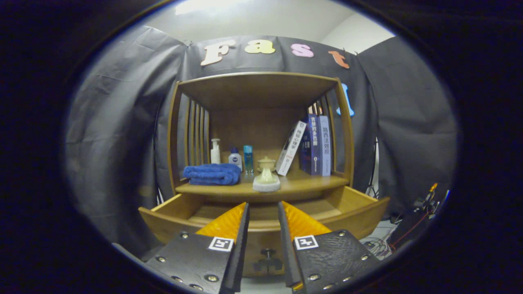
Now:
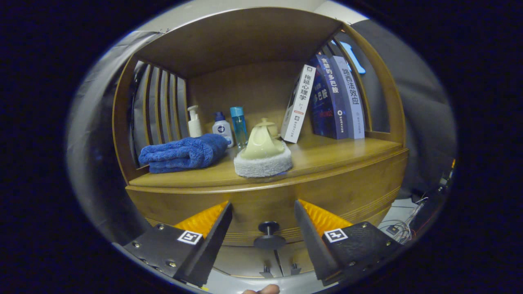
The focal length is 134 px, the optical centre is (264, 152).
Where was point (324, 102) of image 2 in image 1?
[307, 150]
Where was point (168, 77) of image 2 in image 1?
[199, 109]
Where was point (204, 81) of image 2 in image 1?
[224, 117]
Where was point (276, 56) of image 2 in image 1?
[281, 105]
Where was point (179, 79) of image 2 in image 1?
[205, 111]
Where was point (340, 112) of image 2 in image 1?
[315, 158]
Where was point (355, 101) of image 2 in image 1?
[326, 151]
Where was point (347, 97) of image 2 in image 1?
[322, 149]
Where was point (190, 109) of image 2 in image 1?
[214, 141]
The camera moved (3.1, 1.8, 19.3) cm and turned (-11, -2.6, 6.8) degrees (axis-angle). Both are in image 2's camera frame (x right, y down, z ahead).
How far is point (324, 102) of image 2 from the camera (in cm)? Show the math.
In image 1: (307, 150)
Lens distortion: too large to triangulate
Depth by eye: about 30.2 cm
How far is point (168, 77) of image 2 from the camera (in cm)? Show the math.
In image 1: (199, 109)
Lens distortion: too large to triangulate
Depth by eye: about 29.3 cm
